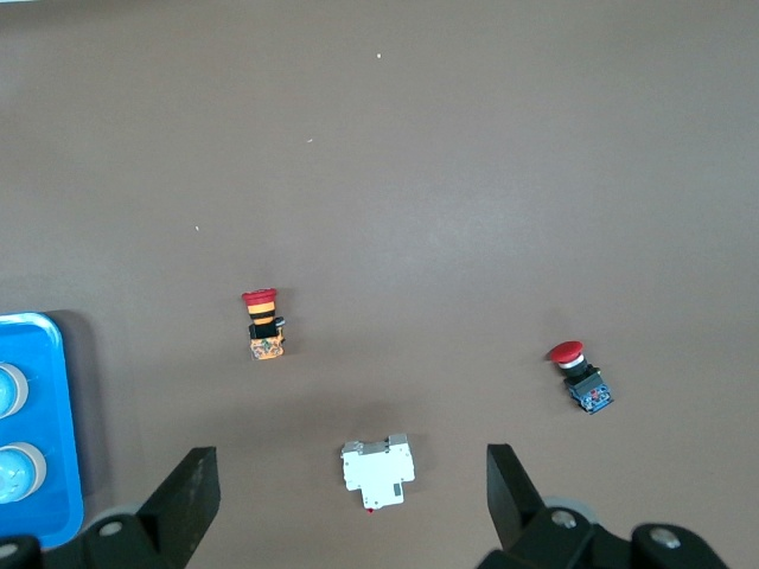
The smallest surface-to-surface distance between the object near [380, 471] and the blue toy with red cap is 7 in.
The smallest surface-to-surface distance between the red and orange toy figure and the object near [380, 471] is 5 in.
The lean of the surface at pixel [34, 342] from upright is 88°.
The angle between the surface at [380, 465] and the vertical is 89°.
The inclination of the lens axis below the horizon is 89°.
